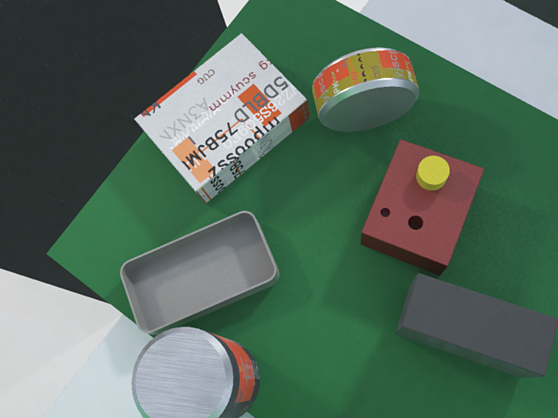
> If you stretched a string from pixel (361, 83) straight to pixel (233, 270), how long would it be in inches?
7
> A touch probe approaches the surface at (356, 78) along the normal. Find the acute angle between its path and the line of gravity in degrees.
12
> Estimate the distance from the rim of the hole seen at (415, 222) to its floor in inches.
1
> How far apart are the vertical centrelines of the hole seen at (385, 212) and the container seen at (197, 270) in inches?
6
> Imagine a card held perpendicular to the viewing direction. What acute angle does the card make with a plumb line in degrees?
72
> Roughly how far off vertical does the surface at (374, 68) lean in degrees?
81
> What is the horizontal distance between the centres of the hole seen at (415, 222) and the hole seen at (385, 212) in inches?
1
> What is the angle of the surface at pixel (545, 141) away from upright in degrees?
90
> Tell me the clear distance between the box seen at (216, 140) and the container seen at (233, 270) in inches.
1
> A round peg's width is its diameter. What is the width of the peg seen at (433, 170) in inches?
1
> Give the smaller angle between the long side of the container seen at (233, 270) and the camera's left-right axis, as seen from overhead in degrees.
23
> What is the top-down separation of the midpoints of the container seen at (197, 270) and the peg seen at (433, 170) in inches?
8
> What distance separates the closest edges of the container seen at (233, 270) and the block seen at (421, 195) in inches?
3
